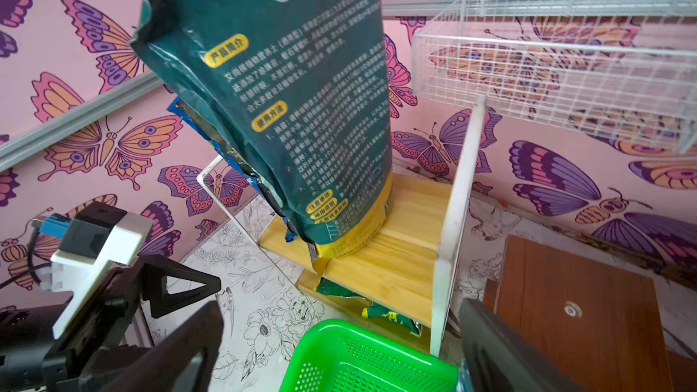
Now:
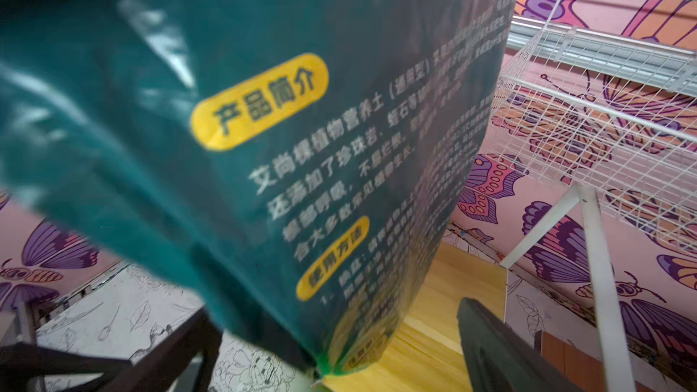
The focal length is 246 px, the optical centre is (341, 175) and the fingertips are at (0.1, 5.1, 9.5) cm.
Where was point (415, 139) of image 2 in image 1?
[305, 67]
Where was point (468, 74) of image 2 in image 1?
[348, 34]
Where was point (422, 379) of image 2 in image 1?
[398, 266]
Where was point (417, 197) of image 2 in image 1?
[322, 101]
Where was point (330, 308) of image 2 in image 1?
[273, 142]
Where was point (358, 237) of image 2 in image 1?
[281, 111]
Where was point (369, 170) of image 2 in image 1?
[277, 78]
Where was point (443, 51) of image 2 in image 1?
[311, 24]
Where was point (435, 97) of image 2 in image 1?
[317, 47]
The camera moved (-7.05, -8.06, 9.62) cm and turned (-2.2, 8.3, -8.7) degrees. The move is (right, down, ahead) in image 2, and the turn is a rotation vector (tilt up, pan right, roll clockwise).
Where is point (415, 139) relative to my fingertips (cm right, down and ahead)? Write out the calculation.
In image 1: (305, 67)
Lens distortion: small
Without the rotation = (305, 67) rotated by (2.2, -8.3, 8.7) degrees = (285, 45)
Parallax in x = 285 - 415 = -130 px
Pixels from centre = 285 - 341 = -56 px
Depth = (focal length × move right - pixels from centre × move ahead) / parallax = (246 × (-7.05) - (-56) × 9.62) / (-130) = (-1734.3 - (-538.72)) / (-130) = -1195.58 / (-130) = 9.2 cm
Right of the camera = (x - centre x) × depth / focal length = (415 - 341) × 9.2 / 246 = 2.8 cm
Down from the camera = (y - centre y) × depth / focal length = (139 - 175) × 9.2 / 246 = -1.3 cm
From the fingertips = (right, down, depth) - fingertips = (2.8, -1.3, 9.2) - (0.1, 5.1, 9.5) = (2.7, -6.4, -0.3) cm
Would closing now pinch that exact spot? no
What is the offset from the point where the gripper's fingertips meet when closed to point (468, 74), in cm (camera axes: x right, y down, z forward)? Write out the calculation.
In image 1: (348, 34)
Lens distortion: small
Without the rotation = (348, 34) rotated by (2.2, -8.3, 8.7) degrees = (335, 21)
Parallax in x = 335 - 468 = -133 px
Pixels from centre = 335 - 341 = -6 px
Depth = (focal length × move right - pixels from centre × move ahead) / parallax = (246 × (-7.05) - (-6) × 9.62) / (-133) = (-1734.3 - (-57.72)) / (-133) = -1676.58 / (-133) = 12.6 cm
Right of the camera ≈ 6.5 cm
Down from the camera ≈ -4.8 cm
From the fingertips = (right, down, depth) - fingertips = (6.5, -4.8, 12.6) - (0.1, 5.1, 9.5) = (6.4, -9.9, 3.1) cm
Would closing now pinch that exact spot? no
